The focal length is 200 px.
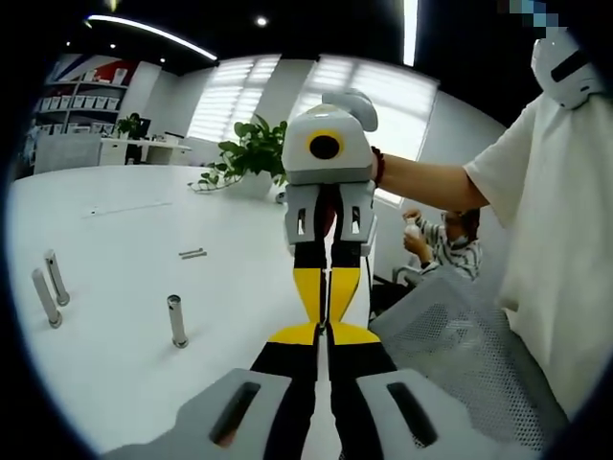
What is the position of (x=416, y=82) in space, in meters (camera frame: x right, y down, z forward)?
(1.253, -1.982, 1.893)

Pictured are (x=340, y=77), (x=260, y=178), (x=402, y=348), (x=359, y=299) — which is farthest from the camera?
(x=340, y=77)

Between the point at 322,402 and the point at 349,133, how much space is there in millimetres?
246

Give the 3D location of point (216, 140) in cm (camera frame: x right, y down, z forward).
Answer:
(-180.7, -162.5, 292.6)

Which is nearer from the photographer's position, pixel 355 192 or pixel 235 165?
pixel 355 192

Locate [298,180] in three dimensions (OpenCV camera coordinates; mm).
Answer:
(-20, -48, 177)

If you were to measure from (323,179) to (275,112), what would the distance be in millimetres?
2933

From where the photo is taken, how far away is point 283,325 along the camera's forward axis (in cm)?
24.8

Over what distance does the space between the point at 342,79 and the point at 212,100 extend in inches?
99.39

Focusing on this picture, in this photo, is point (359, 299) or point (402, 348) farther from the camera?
point (359, 299)

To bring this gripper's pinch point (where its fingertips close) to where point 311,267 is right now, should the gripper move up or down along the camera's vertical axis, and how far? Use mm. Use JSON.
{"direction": "up", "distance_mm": 34}

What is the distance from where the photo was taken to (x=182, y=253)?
0.293 meters

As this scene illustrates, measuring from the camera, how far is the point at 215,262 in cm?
31.7

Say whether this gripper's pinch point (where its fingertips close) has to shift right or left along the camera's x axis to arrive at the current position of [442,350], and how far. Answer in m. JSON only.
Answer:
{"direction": "right", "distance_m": 0.143}

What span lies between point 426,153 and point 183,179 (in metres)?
2.353

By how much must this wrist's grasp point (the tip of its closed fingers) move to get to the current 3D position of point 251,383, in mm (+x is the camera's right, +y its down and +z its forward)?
(-26, -9, -65)

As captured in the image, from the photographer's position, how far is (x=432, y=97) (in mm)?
1866

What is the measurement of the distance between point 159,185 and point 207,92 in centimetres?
395.6

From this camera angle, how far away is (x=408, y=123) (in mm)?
2052

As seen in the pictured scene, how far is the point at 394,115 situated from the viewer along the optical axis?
209.0 cm

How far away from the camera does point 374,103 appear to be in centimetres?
213.7

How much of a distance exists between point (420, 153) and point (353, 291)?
7.930ft

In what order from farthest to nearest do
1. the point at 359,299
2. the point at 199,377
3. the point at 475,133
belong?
1. the point at 475,133
2. the point at 359,299
3. the point at 199,377

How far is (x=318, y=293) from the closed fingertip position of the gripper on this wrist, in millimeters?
27

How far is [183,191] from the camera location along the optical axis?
23.09 inches

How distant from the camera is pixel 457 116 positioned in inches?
69.94
